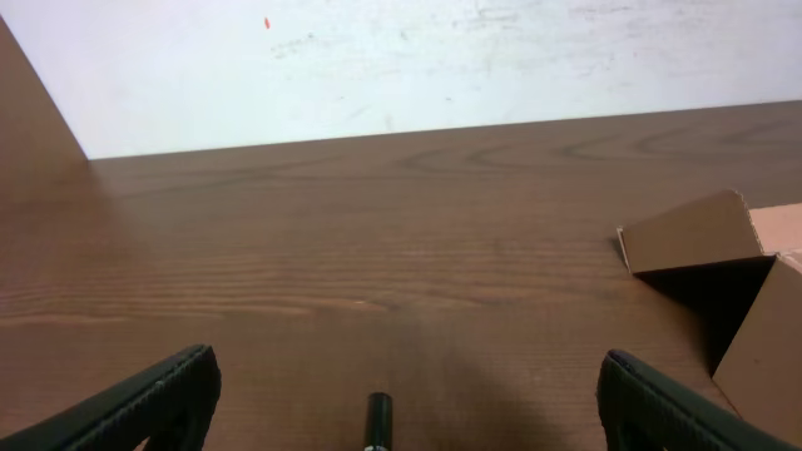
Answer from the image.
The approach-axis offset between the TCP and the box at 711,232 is 13.4 centimeters.
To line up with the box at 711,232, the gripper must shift right.
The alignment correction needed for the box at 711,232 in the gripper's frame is 17.5 centimeters to the right and 3.2 centimeters down.
